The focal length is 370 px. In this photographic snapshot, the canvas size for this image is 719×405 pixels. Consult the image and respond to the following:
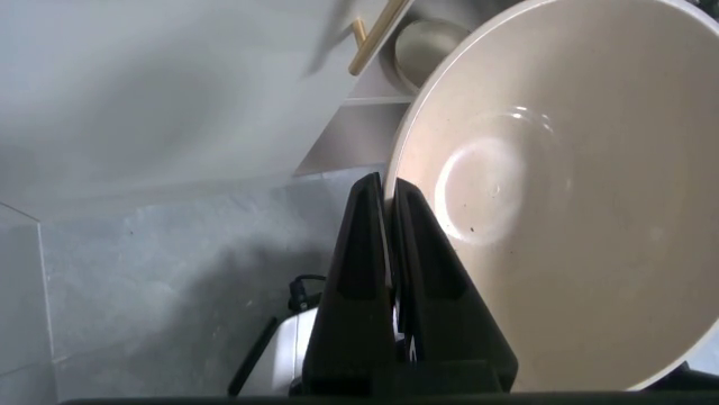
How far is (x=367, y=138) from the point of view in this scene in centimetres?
85.4

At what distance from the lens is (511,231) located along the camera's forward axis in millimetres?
177

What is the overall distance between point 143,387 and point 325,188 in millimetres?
543

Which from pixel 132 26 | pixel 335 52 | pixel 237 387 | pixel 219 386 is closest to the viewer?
pixel 132 26

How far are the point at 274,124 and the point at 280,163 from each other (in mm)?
163

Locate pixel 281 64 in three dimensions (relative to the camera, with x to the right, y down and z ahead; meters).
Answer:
(-0.067, -0.126, 0.319)

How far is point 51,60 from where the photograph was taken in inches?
9.49

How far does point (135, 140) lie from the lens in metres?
0.38

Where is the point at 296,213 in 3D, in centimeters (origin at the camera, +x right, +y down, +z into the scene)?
(-14.5, 1.1, 85.3)

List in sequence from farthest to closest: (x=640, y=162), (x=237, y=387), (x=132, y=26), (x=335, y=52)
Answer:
1. (x=237, y=387)
2. (x=335, y=52)
3. (x=132, y=26)
4. (x=640, y=162)

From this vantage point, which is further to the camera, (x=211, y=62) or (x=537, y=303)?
(x=211, y=62)

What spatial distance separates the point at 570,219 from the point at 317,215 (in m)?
0.73

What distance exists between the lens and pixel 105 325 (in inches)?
25.70

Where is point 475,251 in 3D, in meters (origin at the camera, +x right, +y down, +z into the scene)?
(0.056, 0.021, 0.176)

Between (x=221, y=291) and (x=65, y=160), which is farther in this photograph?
(x=221, y=291)

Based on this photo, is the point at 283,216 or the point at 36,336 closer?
the point at 36,336

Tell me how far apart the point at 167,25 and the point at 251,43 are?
5.9 cm

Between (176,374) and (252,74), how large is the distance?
61.3 centimetres

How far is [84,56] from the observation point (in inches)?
9.68

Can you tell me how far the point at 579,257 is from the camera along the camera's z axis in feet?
0.56

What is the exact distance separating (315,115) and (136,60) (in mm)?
216

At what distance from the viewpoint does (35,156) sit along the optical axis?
1.183ft

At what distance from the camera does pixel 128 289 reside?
2.225ft
